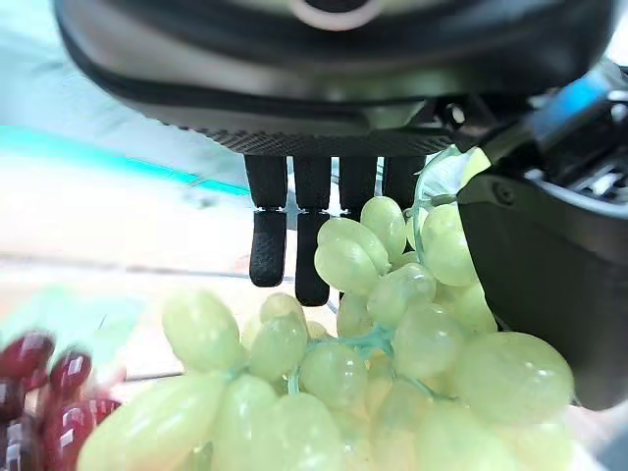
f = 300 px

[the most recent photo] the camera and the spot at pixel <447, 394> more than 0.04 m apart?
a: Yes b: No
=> a
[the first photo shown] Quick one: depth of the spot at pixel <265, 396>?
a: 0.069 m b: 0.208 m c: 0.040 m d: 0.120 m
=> a
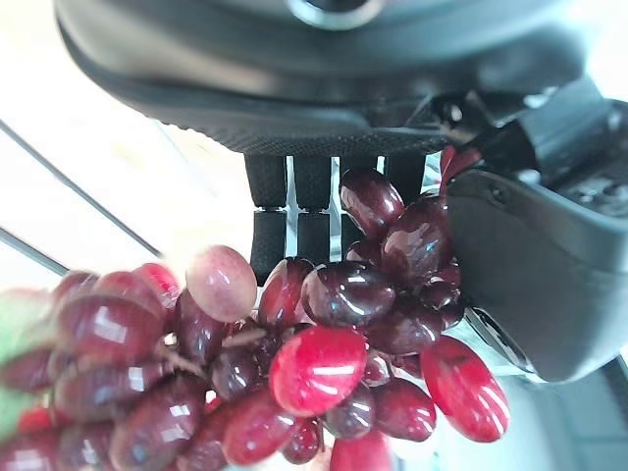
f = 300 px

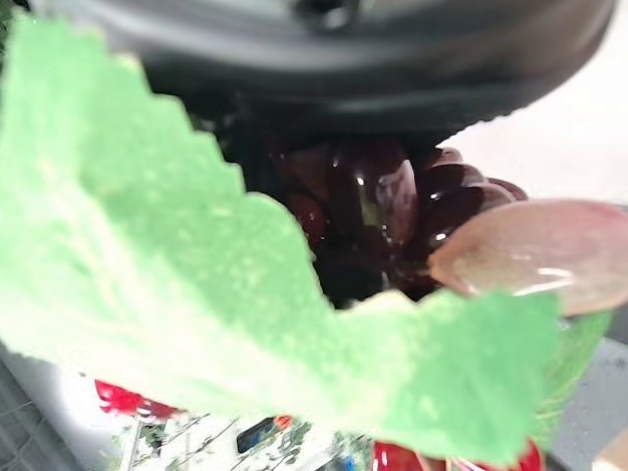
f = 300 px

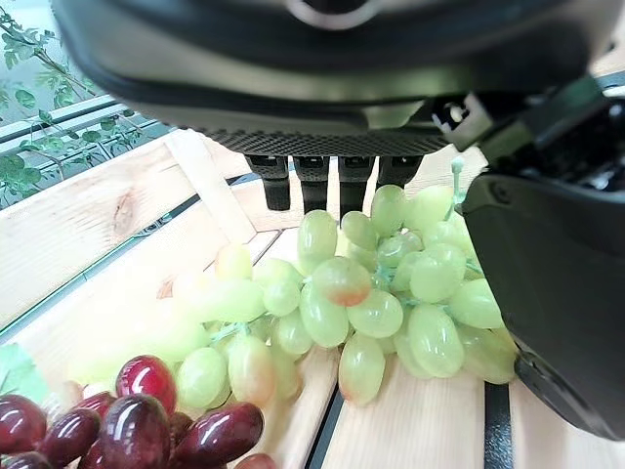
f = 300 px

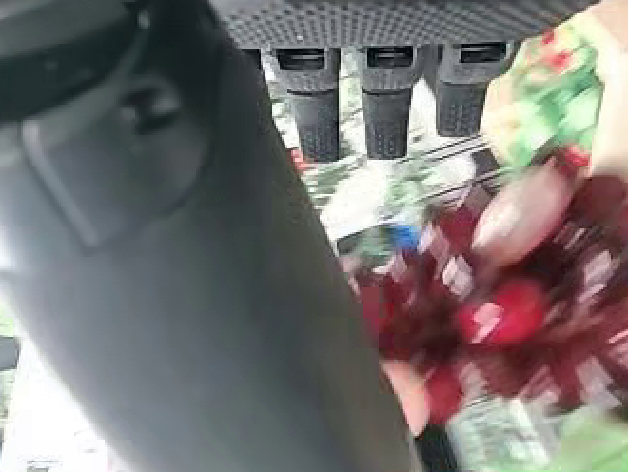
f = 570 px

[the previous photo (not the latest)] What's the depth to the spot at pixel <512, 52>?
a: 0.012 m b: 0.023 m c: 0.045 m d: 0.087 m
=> c
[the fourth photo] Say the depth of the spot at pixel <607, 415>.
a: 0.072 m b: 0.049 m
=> a
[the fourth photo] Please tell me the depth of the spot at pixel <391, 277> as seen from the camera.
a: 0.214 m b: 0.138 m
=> b
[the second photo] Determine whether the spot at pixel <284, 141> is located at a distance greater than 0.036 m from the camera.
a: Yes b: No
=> a
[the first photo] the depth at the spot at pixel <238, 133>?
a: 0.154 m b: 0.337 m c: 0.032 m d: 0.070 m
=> d
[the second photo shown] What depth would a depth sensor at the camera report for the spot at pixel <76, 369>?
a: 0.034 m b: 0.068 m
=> b
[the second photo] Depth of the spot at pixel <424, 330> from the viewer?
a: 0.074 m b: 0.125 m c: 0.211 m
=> a
